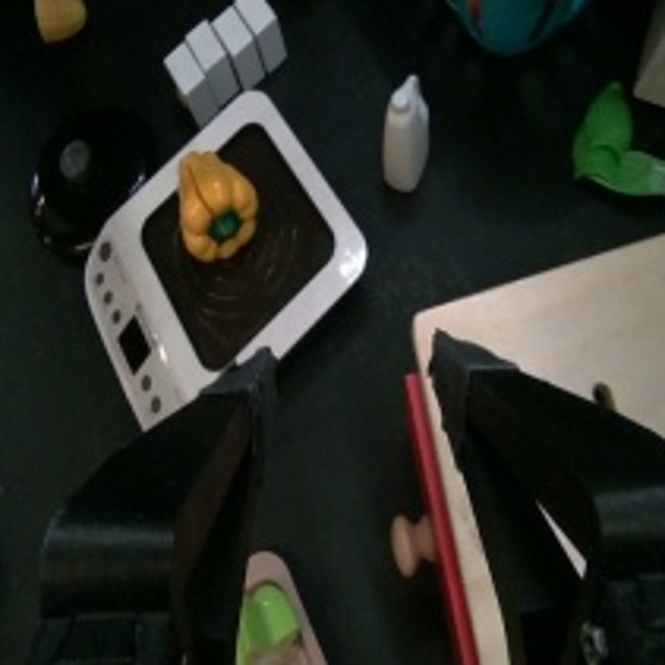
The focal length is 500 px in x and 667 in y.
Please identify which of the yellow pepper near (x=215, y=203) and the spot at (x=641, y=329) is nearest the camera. The spot at (x=641, y=329).
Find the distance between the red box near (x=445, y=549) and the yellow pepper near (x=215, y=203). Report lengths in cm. 20.5 centimeters.
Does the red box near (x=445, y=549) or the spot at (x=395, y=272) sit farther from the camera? The spot at (x=395, y=272).
